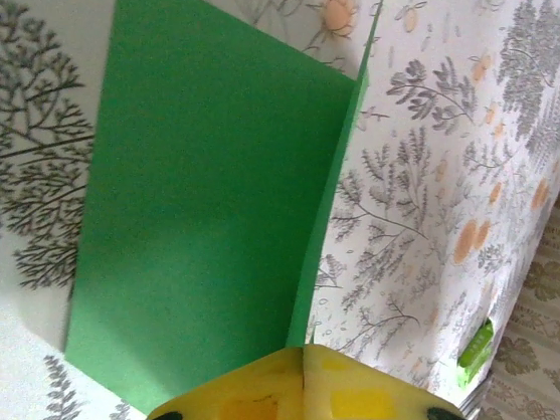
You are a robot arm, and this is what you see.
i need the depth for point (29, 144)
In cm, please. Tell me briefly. The depth is 8.6 cm.
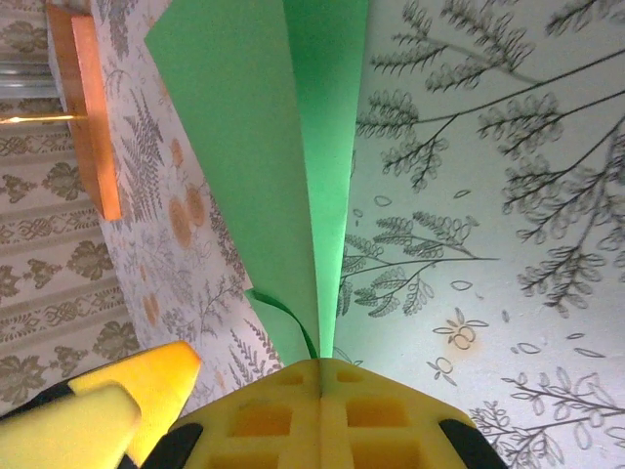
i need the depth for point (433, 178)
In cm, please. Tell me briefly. The depth is 11.1 cm.
